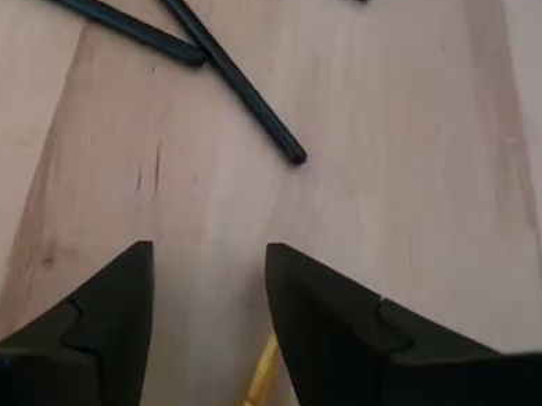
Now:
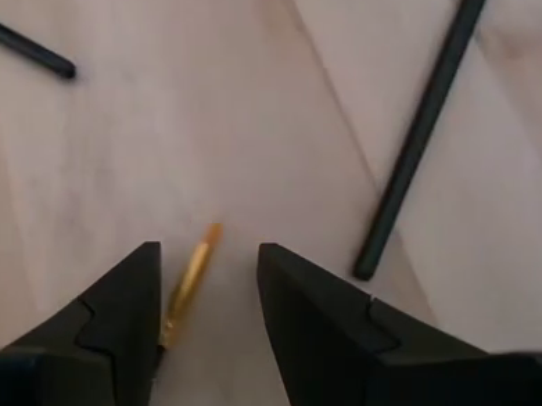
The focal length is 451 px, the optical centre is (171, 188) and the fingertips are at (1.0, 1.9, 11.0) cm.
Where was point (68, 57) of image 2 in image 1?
[303, 145]
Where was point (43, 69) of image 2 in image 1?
[272, 142]
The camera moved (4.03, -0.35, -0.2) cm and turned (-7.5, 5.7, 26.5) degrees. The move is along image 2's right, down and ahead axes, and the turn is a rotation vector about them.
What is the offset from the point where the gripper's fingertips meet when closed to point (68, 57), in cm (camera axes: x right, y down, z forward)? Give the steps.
Same point in image 1: (303, 145)
Lens distortion: small
Without the rotation = (303, 145) rotated by (7.5, -5.7, -26.5) degrees = (214, 43)
Shift in x = 214 - 68 = 146 px
Pixels from centre = 214 - 171 = 43 px
Depth = (focal length · move right - pixels from centre · move ahead) / shift = (451 · 4.03 - 43 · (-0.2)) / 146 = (1817.53 - (-8.6)) / 146 = 1826.13 / 146 = 12.5 cm
Right of the camera = (x - centre x) · depth / focal length = (68 - 171) · 12.5 / 451 = -2.9 cm
Down from the camera = (y - centre y) · depth / focal length = (57 - 188) · 12.5 / 451 = -3.6 cm
Offset = (right, down, depth) - fingertips = (-2.9, -3.6, 12.5) - (1.0, 1.9, 11.0) = (-3.9, -5.5, 1.5) cm
Would closing now pinch that exact spot? no
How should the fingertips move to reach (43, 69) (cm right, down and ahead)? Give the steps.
Same point in image 1: (272, 142)
Lens distortion: small
Without the rotation = (272, 142) rotated by (7.5, -5.7, -26.5) degrees = (185, 53)
Shift in x = 185 - 43 = 142 px
Pixels from centre = 185 - 171 = 14 px
Depth = (focal length · move right - pixels from centre · move ahead) / shift = (451 · 4.03 - 14 · (-0.2)) / 142 = (1817.53 - (-2.8)) / 142 = 1820.33 / 142 = 12.8 cm
Right of the camera = (x - centre x) · depth / focal length = (43 - 171) · 12.8 / 451 = -3.6 cm
Down from the camera = (y - centre y) · depth / focal length = (69 - 188) · 12.8 / 451 = -3.4 cm
Offset = (right, down, depth) - fingertips = (-3.6, -3.4, 12.8) - (1.0, 1.9, 11.0) = (-4.6, -5.3, 1.8) cm
Would closing now pinch that exact spot? no
